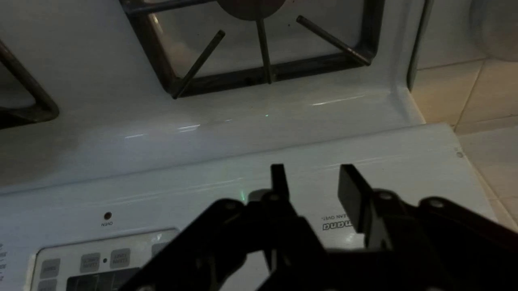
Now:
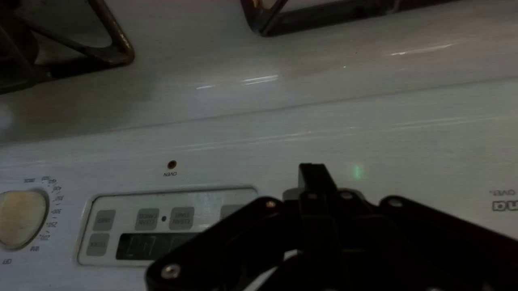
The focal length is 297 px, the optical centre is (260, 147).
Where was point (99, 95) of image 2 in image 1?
[22, 146]
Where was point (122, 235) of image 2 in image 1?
[69, 278]
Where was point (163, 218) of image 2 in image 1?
[104, 260]
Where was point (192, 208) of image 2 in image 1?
[128, 249]
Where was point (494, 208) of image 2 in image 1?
[323, 228]
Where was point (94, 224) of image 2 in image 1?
[40, 273]
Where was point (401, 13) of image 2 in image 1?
[279, 81]
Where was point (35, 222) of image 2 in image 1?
out of view
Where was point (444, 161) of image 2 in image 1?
[297, 199]
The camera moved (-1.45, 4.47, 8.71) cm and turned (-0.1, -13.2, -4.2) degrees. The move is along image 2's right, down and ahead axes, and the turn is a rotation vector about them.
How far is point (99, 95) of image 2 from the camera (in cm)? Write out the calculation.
In image 1: (22, 146)
Lens distortion: small
Without the rotation = (22, 146) rotated by (0.1, 13.2, 4.2) degrees = (119, 133)
Disparity in y = 133 - 95 = 38 px
Pixels from centre = 133 - 147 = -14 px
Depth = (focal length · move down - pixels from centre · move ahead) / disparity = (297 · 4.47 - (-14) · 8.71) / 38 = (1327.59 - (-121.94)) / 38 = 1449.53 / 38 = 38.1 cm
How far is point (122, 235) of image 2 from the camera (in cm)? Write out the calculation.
In image 1: (69, 278)
Lens distortion: small
Without the rotation = (69, 278) rotated by (0.1, 13.2, 4.2) degrees = (147, 253)
Disparity in x = 147 - 122 = 25 px
Pixels from centre = 147 - 260 = -113 px
Depth = (focal length · move right - pixels from centre · move ahead) / disparity = (297 · (-1.45) - (-113) · 8.71) / 25 = (-430.65 - (-984.23)) / 25 = 553.58 / 25 = 22.1 cm
